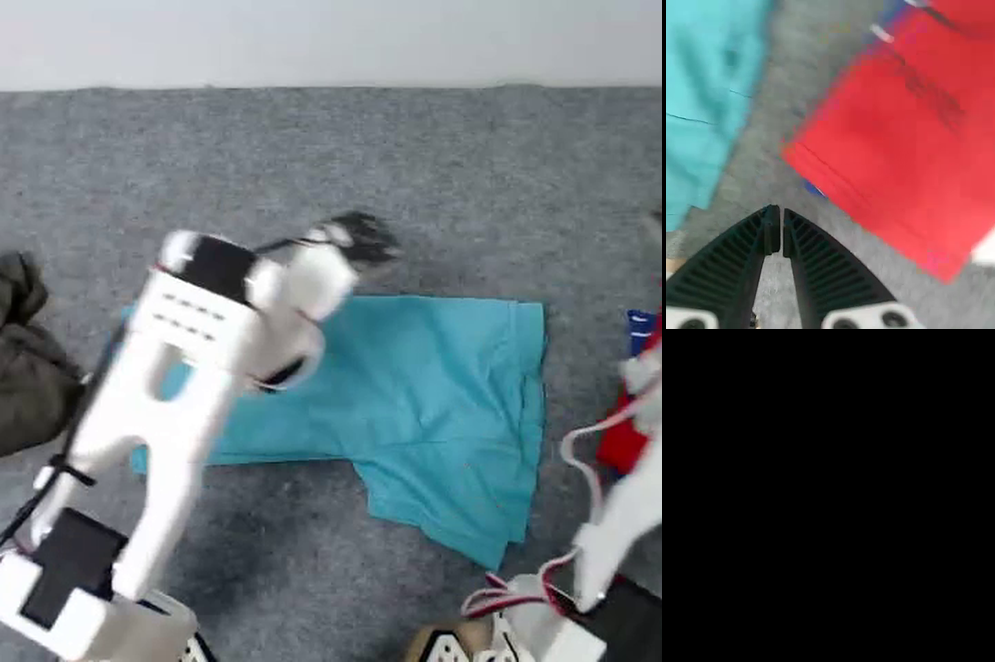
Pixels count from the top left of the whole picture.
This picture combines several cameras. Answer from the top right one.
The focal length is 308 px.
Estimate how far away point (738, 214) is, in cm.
24.9
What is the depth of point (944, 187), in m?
0.18
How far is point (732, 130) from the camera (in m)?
0.23
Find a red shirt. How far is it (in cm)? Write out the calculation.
Location: (905, 137)
Edges: (898, 17), (898, 250)
Size in the image = 250 - 17 = 233 px
Real size ≈ 13.5 cm
Depth = focal length * real size / size in the image = 308 * 13.5 / 233 = 17.8 cm
